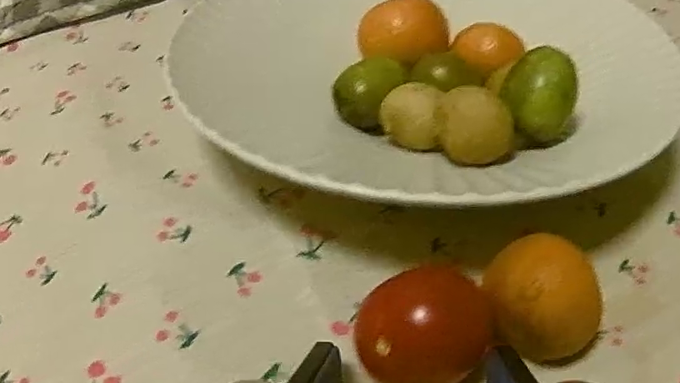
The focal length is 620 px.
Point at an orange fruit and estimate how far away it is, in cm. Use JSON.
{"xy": [541, 285], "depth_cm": 16.4}
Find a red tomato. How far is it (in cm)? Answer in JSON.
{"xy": [425, 323], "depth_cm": 15.3}
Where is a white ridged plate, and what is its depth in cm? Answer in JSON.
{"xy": [254, 63], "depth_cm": 24.7}
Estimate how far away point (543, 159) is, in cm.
20.6
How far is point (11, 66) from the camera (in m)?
0.285
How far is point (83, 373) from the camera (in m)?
0.163
